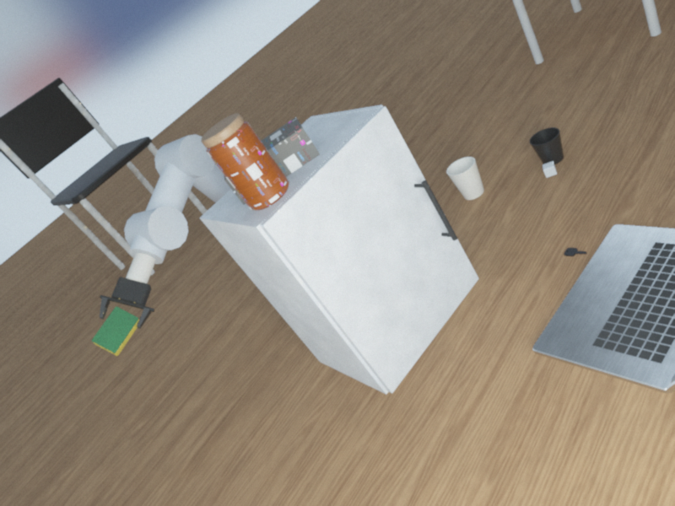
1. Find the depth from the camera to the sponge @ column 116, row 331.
114.9 cm
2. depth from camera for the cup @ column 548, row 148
136.5 cm
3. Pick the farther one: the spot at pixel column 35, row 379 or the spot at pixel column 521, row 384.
The spot at pixel column 35, row 379
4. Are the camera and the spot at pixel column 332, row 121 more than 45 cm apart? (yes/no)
Yes
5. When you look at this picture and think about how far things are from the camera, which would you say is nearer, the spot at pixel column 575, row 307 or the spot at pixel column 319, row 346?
The spot at pixel column 575, row 307
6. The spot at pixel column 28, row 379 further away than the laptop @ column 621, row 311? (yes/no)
Yes
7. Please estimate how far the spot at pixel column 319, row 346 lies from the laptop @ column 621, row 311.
60.5 cm
